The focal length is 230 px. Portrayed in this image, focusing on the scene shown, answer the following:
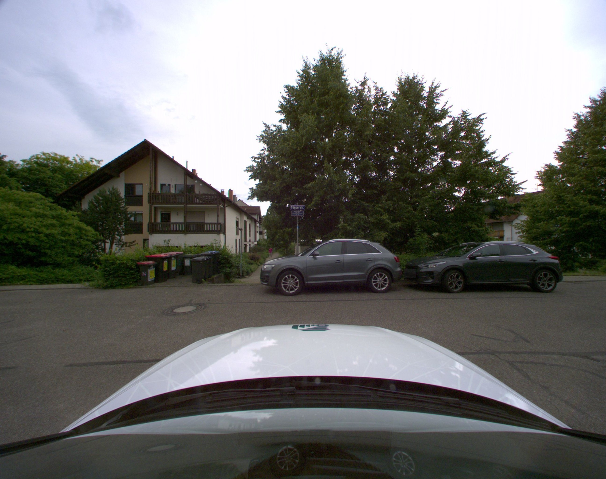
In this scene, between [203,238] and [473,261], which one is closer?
[473,261]

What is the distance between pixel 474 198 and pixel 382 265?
8.38m

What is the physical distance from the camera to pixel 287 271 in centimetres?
647

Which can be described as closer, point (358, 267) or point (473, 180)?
point (358, 267)

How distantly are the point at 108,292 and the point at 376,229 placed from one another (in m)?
10.2

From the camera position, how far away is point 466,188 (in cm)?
980

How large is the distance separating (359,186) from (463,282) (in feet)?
22.9

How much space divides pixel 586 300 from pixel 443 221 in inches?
250

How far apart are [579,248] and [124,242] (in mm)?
31060

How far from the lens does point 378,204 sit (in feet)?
39.6

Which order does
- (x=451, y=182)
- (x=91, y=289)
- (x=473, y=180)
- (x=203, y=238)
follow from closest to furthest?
(x=91, y=289) → (x=473, y=180) → (x=451, y=182) → (x=203, y=238)

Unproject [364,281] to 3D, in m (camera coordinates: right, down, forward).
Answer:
(1.66, 1.24, 6.63)

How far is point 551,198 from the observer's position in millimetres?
14613

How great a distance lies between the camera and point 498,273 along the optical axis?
6.53 metres

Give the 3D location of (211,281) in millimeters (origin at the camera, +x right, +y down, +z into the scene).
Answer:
(-3729, 1680, 8874)

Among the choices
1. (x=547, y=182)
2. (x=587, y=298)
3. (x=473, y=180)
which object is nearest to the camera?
(x=587, y=298)

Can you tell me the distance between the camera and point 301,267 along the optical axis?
640 centimetres

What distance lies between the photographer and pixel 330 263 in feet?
21.2

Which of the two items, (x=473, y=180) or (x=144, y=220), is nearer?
(x=473, y=180)

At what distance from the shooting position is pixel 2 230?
972 centimetres

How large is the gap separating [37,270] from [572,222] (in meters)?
28.7

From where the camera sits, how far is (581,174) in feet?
43.5

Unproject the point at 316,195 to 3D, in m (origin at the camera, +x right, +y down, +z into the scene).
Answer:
(0.38, -1.74, 9.48)
